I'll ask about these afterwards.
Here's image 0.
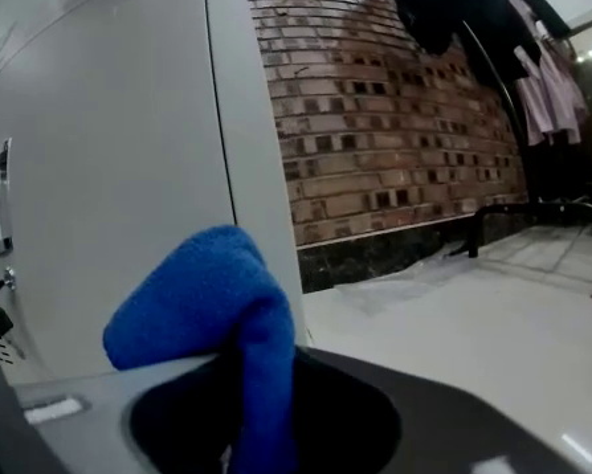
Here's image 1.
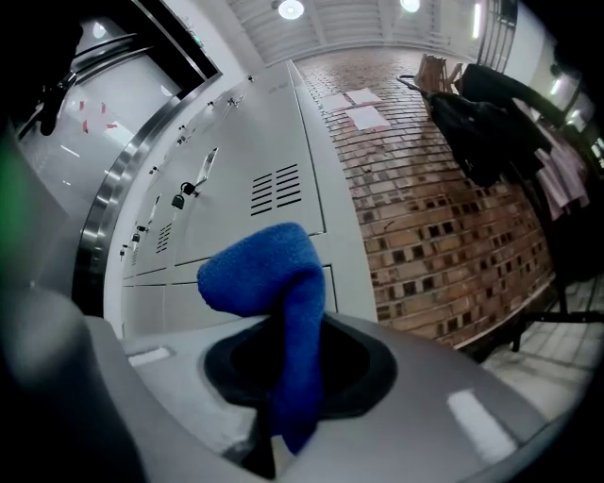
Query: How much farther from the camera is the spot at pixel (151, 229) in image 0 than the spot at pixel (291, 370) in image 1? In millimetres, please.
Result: 23 mm.
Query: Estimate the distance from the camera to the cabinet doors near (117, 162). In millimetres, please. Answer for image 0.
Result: About 90 mm.
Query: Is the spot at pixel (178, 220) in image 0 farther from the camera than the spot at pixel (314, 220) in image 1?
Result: No.
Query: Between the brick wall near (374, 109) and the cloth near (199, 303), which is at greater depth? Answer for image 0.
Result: The brick wall.
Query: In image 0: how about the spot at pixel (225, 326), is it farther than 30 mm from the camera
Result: Yes.
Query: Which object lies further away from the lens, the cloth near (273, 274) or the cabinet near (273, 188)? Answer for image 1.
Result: The cabinet.
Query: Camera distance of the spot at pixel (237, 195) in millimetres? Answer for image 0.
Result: About 105 mm.
